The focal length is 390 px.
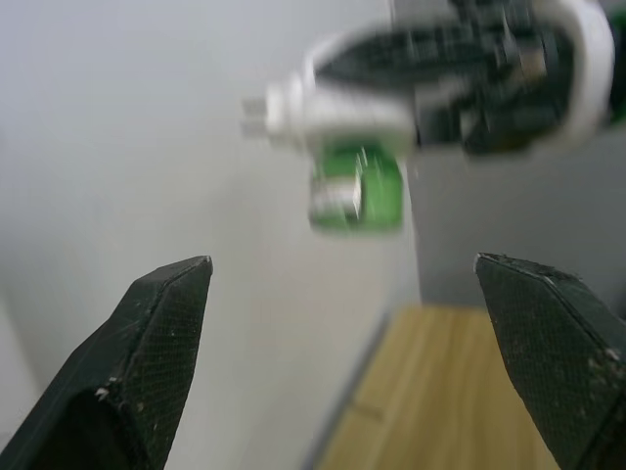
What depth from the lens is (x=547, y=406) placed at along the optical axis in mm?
72

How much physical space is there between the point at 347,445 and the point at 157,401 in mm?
368

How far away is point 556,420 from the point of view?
0.069 metres

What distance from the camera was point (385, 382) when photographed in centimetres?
44.9

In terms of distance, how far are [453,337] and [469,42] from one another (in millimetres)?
437

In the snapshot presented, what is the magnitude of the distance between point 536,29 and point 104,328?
0.526 feet

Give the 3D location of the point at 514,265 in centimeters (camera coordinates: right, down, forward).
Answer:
(4.4, 0.7, 8.4)

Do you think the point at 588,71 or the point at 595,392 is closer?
the point at 595,392

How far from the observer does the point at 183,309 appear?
3.18 inches

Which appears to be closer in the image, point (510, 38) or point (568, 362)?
point (568, 362)

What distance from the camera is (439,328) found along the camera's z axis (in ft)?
1.708

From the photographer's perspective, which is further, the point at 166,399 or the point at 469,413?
the point at 469,413

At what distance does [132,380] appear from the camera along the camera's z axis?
0.060 metres

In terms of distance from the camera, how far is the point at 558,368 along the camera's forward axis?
69 mm

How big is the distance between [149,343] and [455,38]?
13.6 cm

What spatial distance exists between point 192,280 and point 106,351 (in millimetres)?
27

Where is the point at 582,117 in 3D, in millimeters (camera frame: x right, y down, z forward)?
(98, -41, 136)

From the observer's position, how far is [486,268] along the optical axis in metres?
0.096

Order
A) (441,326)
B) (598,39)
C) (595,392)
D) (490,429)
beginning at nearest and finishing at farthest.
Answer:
(595,392) → (598,39) → (490,429) → (441,326)

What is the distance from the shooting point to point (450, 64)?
136mm

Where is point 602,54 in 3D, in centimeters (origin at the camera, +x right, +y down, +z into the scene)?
(10.0, -6.1, 13.0)

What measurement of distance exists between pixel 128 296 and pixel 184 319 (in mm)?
13

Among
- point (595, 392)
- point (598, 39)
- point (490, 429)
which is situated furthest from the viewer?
point (490, 429)
